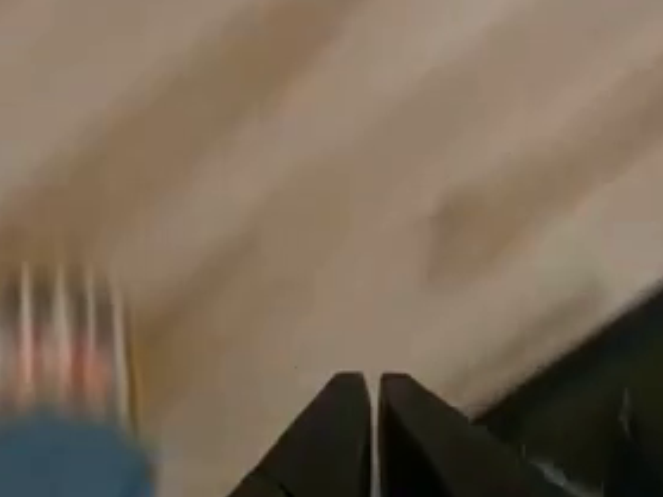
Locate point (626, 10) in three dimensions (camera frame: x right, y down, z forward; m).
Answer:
(0.093, -0.075, 0.248)

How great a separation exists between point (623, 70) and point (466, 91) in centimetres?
5.7

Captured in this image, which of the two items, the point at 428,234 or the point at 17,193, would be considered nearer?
the point at 17,193

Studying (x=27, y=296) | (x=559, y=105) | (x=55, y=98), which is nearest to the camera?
(x=55, y=98)

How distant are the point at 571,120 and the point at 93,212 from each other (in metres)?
0.16

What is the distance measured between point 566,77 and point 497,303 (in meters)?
0.09

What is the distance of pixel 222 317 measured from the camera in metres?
0.26

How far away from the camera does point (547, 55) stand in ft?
0.81

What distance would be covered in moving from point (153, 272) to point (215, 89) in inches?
2.50

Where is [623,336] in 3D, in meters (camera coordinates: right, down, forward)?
(0.122, 0.037, 0.325)

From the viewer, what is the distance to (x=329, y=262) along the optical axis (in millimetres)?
264

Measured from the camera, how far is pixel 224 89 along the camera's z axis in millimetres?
222

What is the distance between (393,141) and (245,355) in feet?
0.30

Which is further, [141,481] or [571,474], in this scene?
[571,474]

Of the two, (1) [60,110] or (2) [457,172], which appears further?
(2) [457,172]

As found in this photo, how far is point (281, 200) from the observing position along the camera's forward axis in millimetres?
246

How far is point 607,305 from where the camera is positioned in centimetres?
31.7

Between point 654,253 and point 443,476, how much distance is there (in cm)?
26.5

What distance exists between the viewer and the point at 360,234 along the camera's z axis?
0.26 metres

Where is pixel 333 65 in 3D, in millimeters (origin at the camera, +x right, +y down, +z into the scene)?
(0, -53, 228)

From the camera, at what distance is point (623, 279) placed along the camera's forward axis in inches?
12.27

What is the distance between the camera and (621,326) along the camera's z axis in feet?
1.06

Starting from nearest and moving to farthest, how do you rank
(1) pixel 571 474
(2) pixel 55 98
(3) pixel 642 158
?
(2) pixel 55 98, (3) pixel 642 158, (1) pixel 571 474
